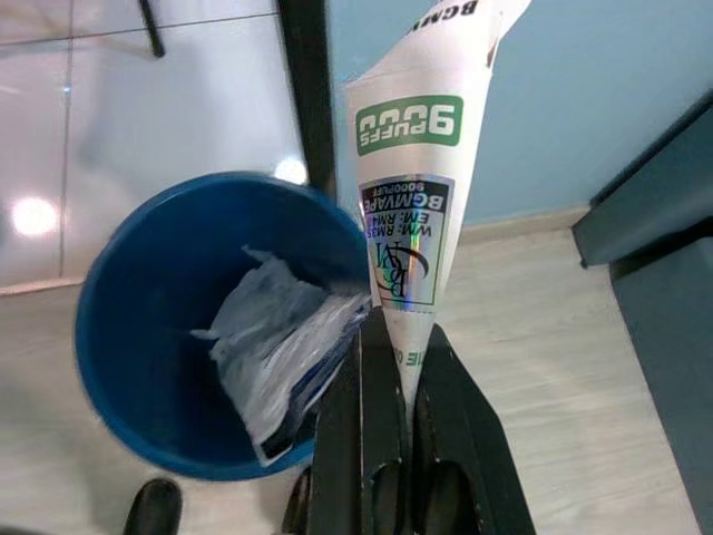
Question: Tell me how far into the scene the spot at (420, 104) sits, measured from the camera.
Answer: About 67 millimeters from the camera.

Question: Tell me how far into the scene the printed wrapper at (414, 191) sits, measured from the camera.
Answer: About 69 millimeters from the camera.

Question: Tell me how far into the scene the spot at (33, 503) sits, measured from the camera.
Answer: About 620 millimeters from the camera.

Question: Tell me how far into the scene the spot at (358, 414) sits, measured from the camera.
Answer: About 68 millimeters from the camera.

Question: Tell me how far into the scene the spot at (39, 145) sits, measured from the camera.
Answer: About 813 millimeters from the camera.

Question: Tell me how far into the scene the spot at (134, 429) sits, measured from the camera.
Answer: About 385 millimeters from the camera.

